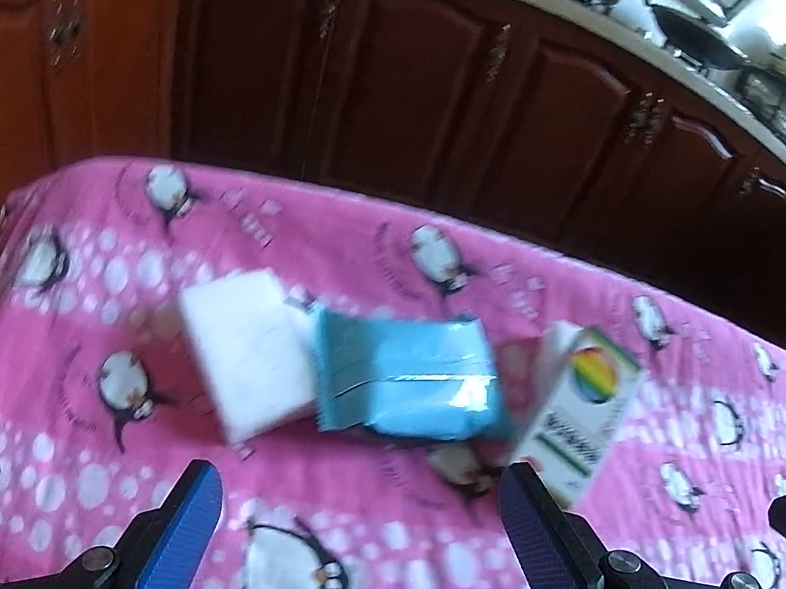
(1) When the blue pack seen at (388, 377) is spotted after the white block seen at (252, 350) during a straight side-to-side glance across the photo, toward which side, left or right, is the glance moving?
Solution: Right
(2) If you scanned the image starting at its right edge, which would you reach last, the rainbow logo seen at (594, 373) or the blue pack seen at (388, 377)?
Solution: The blue pack
(3) Is less or more of the rainbow logo seen at (594, 373) found on the photo's right half than on its left half?
Solution: More
(4) Which side of the frame, right or left, is free of the white block seen at (252, 350)?
Solution: Right
